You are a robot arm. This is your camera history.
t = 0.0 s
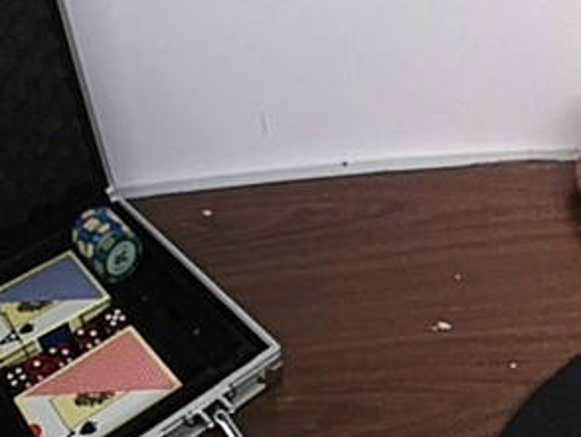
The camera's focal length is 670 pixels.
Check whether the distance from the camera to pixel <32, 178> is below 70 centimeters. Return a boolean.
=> True
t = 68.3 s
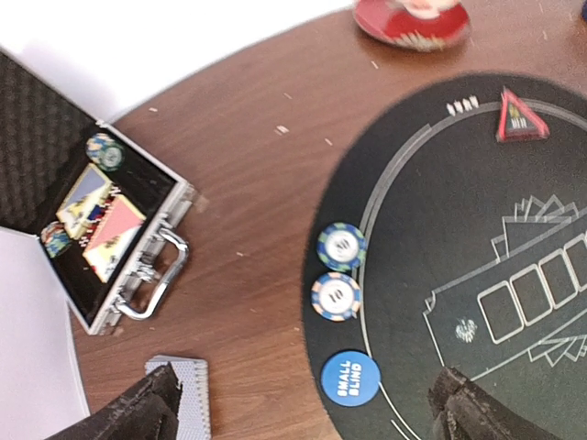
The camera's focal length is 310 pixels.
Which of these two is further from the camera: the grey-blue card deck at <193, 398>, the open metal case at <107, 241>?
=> The open metal case
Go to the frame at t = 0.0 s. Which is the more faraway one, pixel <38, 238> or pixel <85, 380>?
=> Pixel <38, 238>
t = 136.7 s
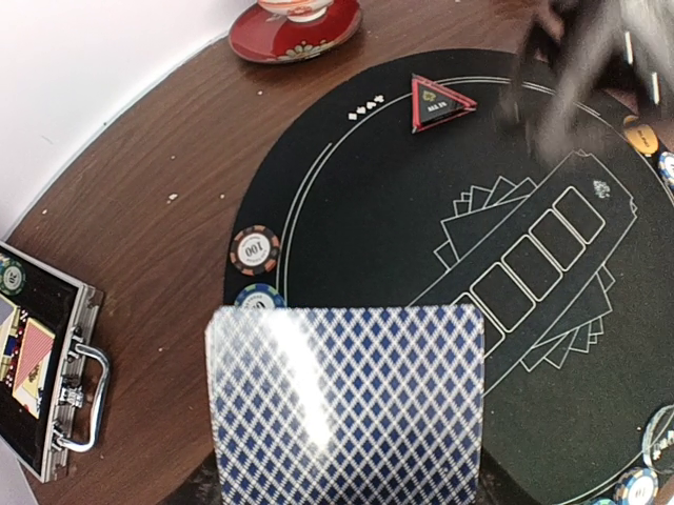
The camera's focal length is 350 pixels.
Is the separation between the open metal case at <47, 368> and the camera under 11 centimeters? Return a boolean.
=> False
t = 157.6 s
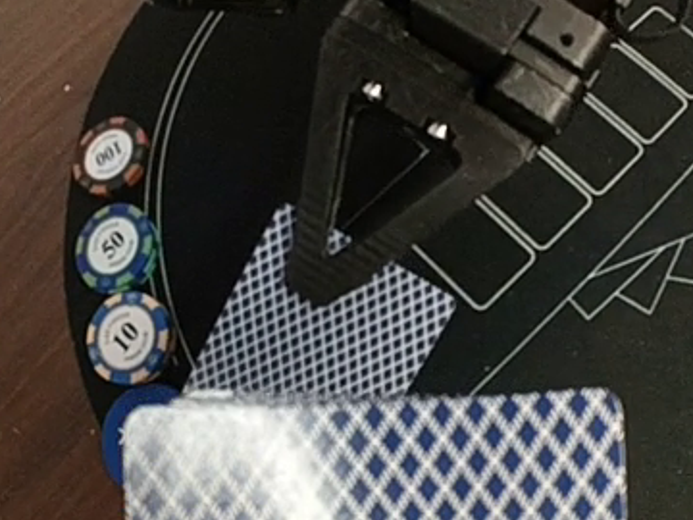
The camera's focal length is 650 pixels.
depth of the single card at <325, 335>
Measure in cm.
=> 19.6 centimeters
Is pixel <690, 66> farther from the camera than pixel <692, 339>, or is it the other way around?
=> Pixel <690, 66>
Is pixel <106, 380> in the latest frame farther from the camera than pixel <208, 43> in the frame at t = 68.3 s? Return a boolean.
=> False
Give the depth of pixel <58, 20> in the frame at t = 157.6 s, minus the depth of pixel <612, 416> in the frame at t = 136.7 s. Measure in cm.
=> 14.1 centimeters
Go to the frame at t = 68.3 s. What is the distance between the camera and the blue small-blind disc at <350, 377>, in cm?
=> 23.5 centimeters
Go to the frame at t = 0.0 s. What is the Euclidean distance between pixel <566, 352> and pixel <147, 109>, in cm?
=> 37.7 centimeters
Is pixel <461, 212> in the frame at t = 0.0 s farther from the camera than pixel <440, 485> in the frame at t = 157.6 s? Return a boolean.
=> True
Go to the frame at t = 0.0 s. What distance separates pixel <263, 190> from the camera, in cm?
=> 56.0 centimeters
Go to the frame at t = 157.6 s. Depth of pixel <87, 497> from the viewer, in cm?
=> 25.8 centimeters
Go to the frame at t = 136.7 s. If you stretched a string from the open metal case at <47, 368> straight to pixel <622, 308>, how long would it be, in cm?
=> 50.0 centimeters
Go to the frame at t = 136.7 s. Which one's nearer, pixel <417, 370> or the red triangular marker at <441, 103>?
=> Pixel <417, 370>
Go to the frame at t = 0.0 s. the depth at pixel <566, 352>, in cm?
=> 41.2 centimeters
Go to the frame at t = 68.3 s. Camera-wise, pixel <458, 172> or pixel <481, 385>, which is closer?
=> Pixel <481, 385>
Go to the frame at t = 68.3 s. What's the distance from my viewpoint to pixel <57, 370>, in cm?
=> 32.7 centimeters
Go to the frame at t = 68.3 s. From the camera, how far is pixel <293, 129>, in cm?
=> 32.3 centimeters
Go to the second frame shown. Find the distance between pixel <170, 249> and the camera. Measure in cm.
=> 31.7 centimeters
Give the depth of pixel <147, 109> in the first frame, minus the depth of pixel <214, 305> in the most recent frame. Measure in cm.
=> 27.7 centimeters
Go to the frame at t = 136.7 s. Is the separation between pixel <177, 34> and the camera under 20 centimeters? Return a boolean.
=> False
